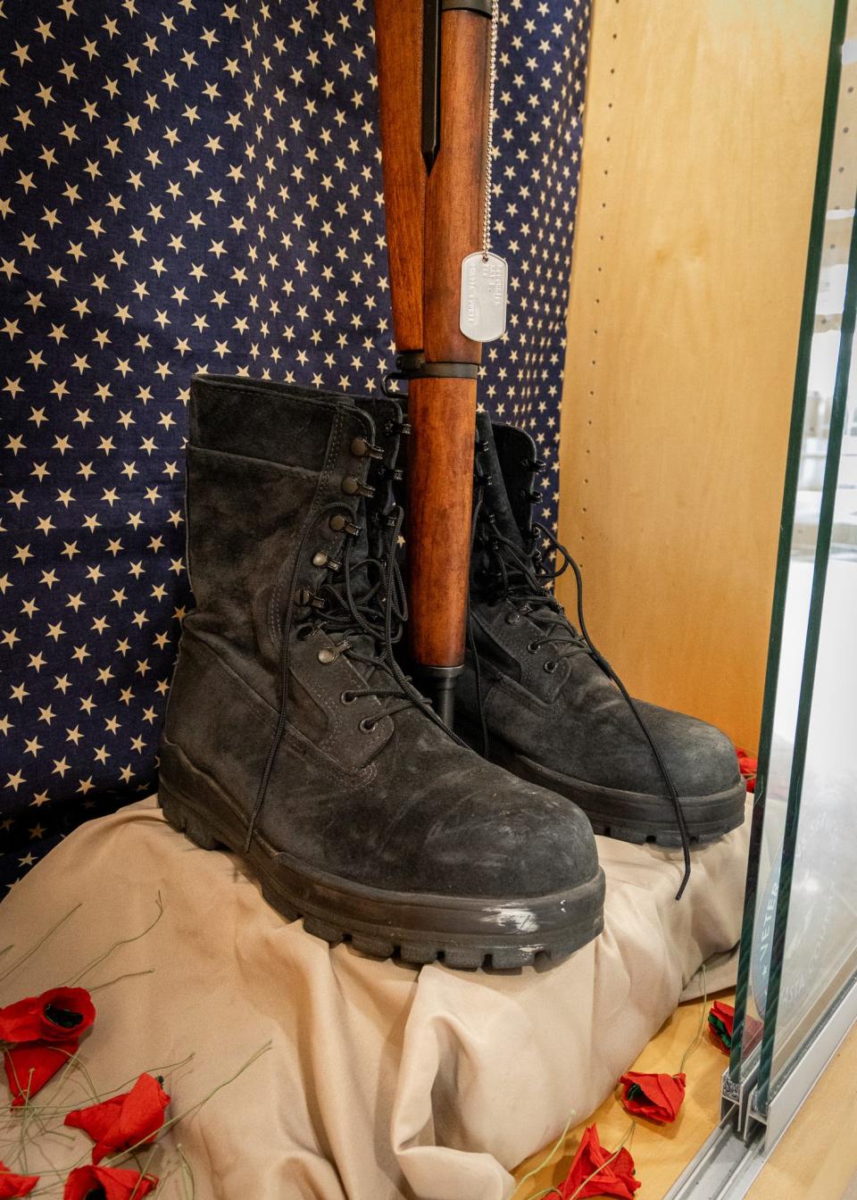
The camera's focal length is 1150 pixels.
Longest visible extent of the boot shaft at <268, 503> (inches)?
6.7

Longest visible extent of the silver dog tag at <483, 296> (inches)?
2.0

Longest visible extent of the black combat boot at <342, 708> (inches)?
13.4

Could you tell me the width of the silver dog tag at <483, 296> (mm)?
25

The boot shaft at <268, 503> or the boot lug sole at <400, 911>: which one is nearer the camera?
boot lug sole

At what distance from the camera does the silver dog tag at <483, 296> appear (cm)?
64.2

